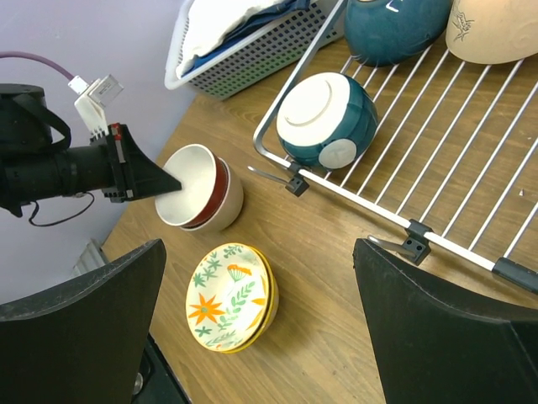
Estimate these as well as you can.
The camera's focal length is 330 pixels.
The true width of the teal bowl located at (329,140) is 10.4 cm.
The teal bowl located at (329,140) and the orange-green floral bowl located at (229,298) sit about 23.4 cm from each other.
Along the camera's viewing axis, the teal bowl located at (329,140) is 34.0 cm out.
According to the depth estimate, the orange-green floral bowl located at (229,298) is 42.4 cm from the camera.
